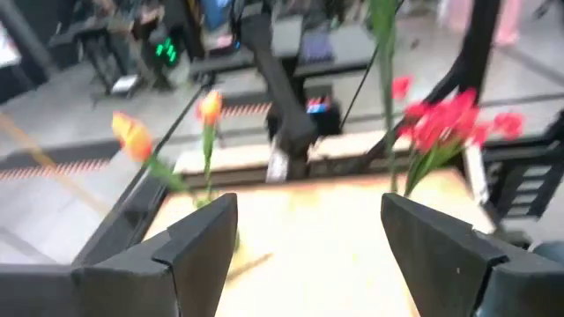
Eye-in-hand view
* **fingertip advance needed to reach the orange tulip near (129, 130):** 24.9 cm
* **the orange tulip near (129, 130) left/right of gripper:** left
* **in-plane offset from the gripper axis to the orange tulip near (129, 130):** 20.4 cm left; 3.0 cm down
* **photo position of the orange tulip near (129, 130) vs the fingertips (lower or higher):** higher
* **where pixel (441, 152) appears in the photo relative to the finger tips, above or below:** above
